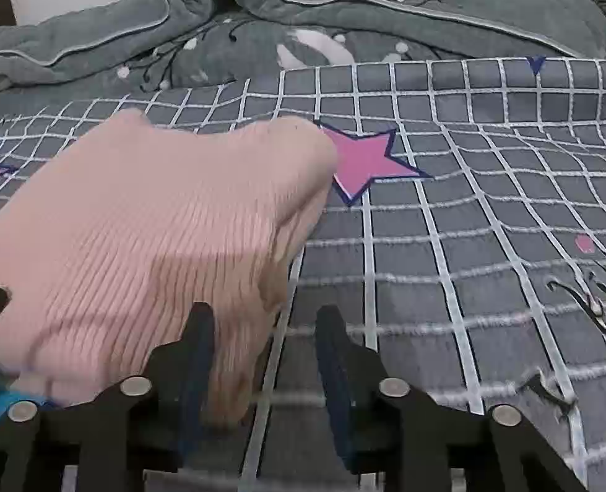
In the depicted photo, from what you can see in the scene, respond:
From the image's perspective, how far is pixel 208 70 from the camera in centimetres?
44.0

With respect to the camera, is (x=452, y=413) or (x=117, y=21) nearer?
(x=452, y=413)

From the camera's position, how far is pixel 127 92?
1.496ft

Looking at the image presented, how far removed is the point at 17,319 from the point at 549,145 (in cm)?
44.4

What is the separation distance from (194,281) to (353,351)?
0.250ft

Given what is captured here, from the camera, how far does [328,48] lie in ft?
1.364

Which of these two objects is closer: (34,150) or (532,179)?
(532,179)

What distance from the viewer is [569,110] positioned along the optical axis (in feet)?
1.117

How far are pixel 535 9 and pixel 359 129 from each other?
0.320 m

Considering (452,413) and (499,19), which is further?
(499,19)

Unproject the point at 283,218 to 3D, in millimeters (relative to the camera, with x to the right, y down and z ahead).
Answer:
(-10, -14, 193)

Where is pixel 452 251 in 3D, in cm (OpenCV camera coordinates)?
(9.0, 0.4, 21.8)

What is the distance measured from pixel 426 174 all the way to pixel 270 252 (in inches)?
7.28

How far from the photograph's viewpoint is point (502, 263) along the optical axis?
20.2 centimetres

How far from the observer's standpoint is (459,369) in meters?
0.150

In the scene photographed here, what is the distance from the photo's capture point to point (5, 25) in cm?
78.7

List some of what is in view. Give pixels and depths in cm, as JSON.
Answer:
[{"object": "bunched grey-green quilt", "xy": [319, 1], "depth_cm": 41.8}, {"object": "grey checked blanket", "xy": [506, 292], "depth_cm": 18.2}, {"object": "folded pink ribbed knit garment", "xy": [146, 242], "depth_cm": 15.7}]

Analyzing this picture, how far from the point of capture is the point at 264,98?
0.411m
